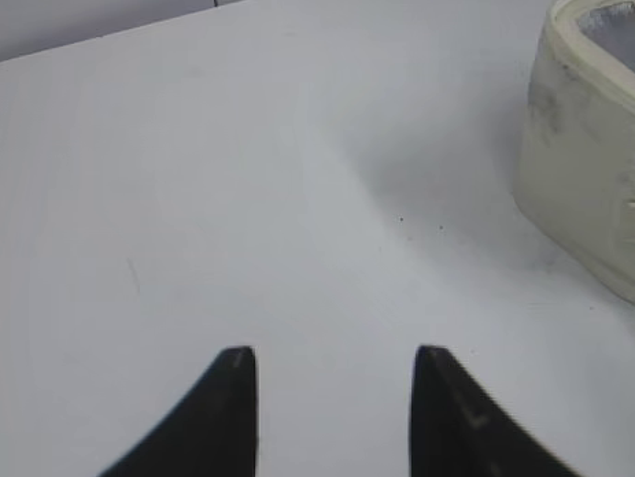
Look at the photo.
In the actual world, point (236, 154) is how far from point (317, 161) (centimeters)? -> 6.7 cm.
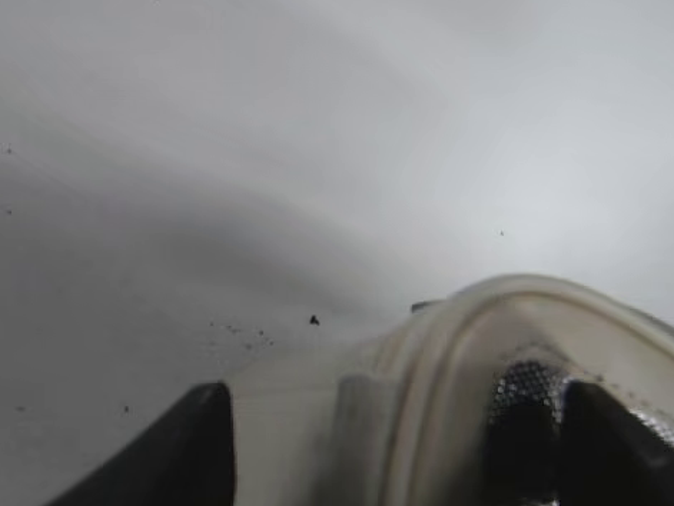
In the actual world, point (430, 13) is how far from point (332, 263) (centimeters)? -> 11.0 cm.
